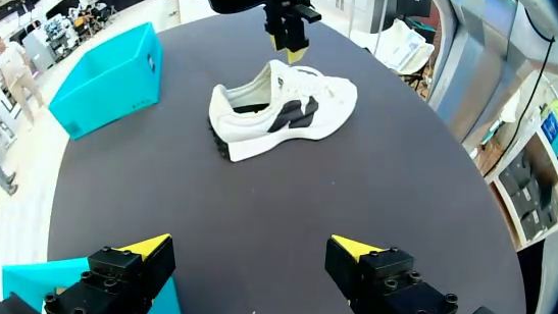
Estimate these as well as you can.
1. how wide would u say the shoe is
Measure in inches.
approximately 5.4in
2. How far does the shoe lie from the point of view of this shot, in inches?
approximately 12.2in
